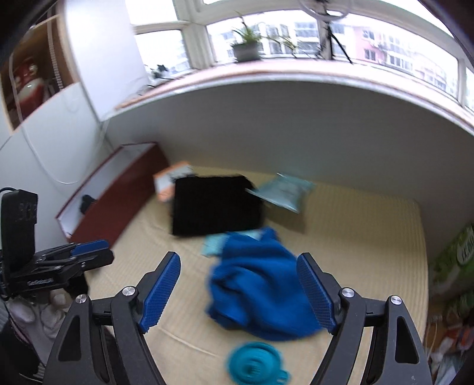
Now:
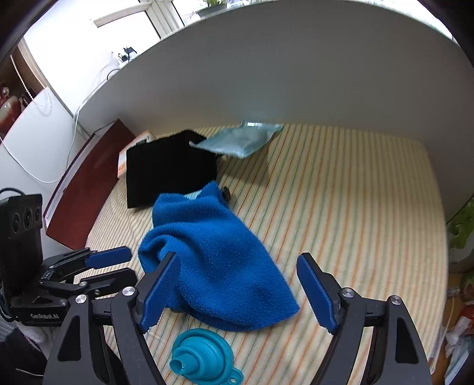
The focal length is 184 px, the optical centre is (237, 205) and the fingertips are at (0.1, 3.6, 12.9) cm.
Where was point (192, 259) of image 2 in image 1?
[264, 286]
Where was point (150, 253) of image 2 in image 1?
[221, 281]
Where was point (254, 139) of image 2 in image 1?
[297, 195]
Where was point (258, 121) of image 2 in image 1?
[293, 175]
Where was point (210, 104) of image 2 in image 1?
[255, 152]
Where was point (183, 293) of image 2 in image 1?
[255, 313]
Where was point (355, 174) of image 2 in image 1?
[366, 229]
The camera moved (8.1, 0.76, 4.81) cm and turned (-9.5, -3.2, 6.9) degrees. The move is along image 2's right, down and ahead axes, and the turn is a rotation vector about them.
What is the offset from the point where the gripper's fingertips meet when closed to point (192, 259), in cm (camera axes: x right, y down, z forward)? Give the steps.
Same point in image 1: (264, 286)
Lens distortion: small
Corrected for the turn = (264, 286) rotated by (9.5, 3.2, -6.9) degrees = (280, 248)
Parallax in x = 280 - 192 = 88 px
Pixels from centre = 280 - 237 = 43 px
Depth = (focal length * move right - pixels from centre * move ahead) / parallax = (184 * 8.1 - 43 * 4.81) / 88 = (1490.4 - 206.83) / 88 = 1283.57 / 88 = 14.6 cm
Right of the camera ~ -3.7 cm
Down from the camera ~ 4.5 cm
Offset = (right, down, depth) - fingertips = (-3.7, 4.5, 14.6) - (0.1, 3.6, 12.9) = (-3.8, 0.9, 1.7) cm
Between the fingers? maybe
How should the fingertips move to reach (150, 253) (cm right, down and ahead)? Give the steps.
Same point in image 1: (221, 281)
Lens distortion: too large to triangulate
Depth ~ 15.3 cm
Right of the camera ~ -8.1 cm
Down from the camera ~ 4.5 cm
Offset = (right, down, depth) - fingertips = (-8.1, 4.5, 15.3) - (0.1, 3.6, 12.9) = (-8.2, 0.9, 2.4) cm
Between the fingers? no
